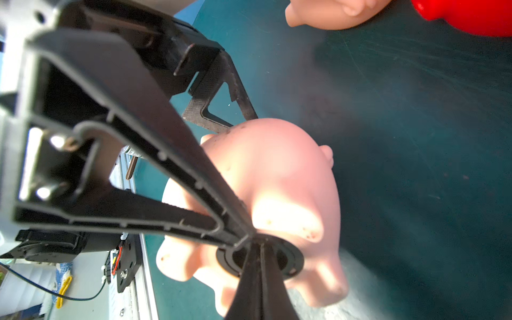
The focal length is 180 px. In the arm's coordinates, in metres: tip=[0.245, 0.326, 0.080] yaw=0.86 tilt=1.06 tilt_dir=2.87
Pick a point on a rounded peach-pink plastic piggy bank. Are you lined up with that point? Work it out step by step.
Rounded peach-pink plastic piggy bank: pixel (329, 15)
Spot straight below the gripper: (255, 254)
Error right in the image ~ 0.060 m
Error up in the image ~ 0.185 m
Image right, in the arm's axes = (cos(yaw), sin(yaw)) = (cos(0.86), sin(0.86)) = (0.652, 0.758)
Image up, in the arm's axes = (-sin(yaw), cos(yaw)) = (-0.758, 0.652)
Move = error right * image right + error up * image up = 0.060 * (0.652, 0.758) + 0.185 * (-0.758, 0.652) = (-0.101, 0.166) m
New position = tip + move = (0.245, 0.326) + (-0.101, 0.166) = (0.144, 0.492) m
Length of the move = sqrt((-0.101)**2 + 0.166**2) = 0.194 m
Lined up (within 0.02 m)? 0.194 >= 0.02, so no
